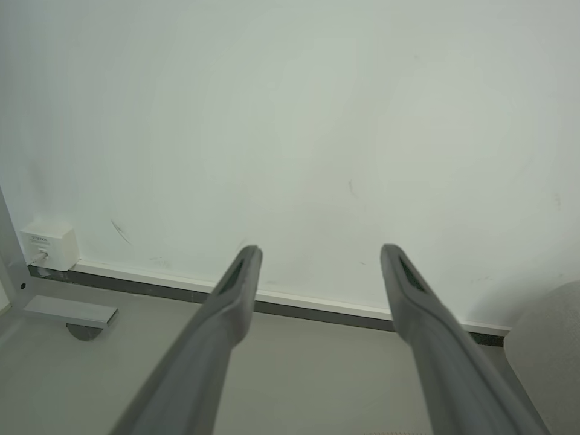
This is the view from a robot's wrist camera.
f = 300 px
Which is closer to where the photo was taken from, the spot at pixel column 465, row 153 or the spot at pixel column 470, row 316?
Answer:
the spot at pixel column 465, row 153
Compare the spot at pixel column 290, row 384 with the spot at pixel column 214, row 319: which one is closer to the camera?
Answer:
the spot at pixel column 214, row 319
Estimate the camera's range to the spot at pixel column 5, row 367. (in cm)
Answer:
roughly 53.3 cm
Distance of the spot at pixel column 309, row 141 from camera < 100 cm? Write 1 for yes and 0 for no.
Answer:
1
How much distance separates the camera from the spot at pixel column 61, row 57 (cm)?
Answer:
roughly 51.3 cm
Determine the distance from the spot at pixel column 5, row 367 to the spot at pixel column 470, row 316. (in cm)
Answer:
roughly 100.2 cm
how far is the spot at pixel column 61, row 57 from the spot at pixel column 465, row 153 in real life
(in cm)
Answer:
roughly 72.6 cm
